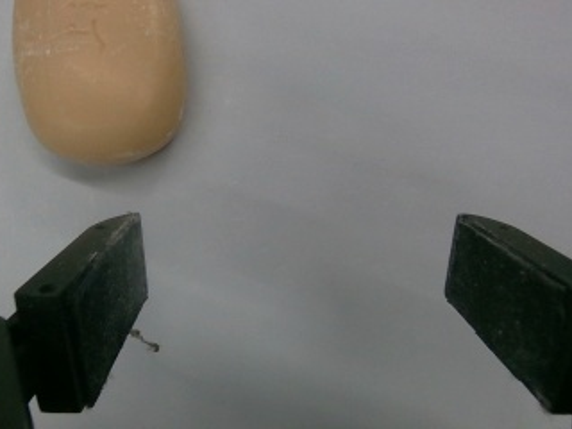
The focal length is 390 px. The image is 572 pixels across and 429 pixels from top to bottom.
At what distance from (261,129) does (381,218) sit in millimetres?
55

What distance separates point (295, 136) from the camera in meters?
0.147

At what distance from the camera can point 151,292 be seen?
13.0 centimetres

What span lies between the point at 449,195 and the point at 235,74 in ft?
0.307

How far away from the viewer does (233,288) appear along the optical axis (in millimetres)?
132

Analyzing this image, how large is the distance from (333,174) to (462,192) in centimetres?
4.8

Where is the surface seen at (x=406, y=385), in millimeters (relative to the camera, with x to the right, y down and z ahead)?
(40, 56, 130)

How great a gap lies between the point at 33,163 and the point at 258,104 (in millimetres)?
86

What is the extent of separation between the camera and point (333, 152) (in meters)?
0.147

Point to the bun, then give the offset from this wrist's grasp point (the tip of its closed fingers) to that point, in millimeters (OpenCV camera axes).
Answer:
(100, 75), offset (-61, -50, 7)

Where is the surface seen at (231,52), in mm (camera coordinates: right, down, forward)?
(-22, -64, 153)

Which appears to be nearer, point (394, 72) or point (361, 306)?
point (361, 306)

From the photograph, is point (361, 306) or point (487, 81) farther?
point (487, 81)

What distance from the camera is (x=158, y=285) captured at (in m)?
0.130

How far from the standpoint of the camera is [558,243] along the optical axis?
14.5 cm

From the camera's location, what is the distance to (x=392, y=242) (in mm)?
141

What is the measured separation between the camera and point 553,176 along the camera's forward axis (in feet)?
0.496

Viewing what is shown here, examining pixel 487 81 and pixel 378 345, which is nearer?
pixel 378 345
